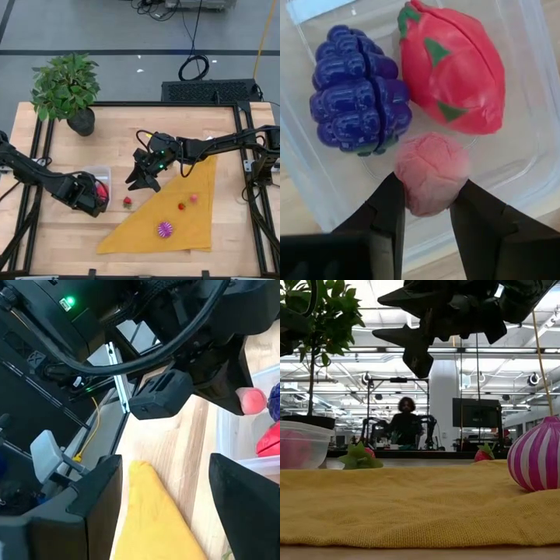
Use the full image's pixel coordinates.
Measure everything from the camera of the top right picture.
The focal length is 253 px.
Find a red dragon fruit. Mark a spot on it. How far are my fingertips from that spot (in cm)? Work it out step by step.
Where the fingertips would meet: at (431, 186), depth ≈ 11.0 cm
Red dragon fruit: at (453, 66), depth ≈ 10.8 cm
Ahead = object depth − fingertip depth = 10.8 − 11.0 = -0.2 cm
Right of the fingertips ≈ 0.9 cm
Down from the fingertips ≈ -5.1 cm
Straight-line distance = √(ahead² + right² + down²) = √((-0.2)² + 0.9² + (-5.1)²) = 5.2 cm
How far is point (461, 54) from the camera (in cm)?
10.8
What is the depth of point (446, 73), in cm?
10.9
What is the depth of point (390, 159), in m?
0.160
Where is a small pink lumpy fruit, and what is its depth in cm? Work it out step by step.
Position in the image: (428, 168)
Edges: (420, 136), (447, 207)
Size in the image = √((447 − 420)² + (207 − 136)²) = 76 px
Real size ≈ 2.7 cm
Distance = focal length × real size ÷ size in the image = 253 × 2.7 ÷ 76 = 9.0 cm
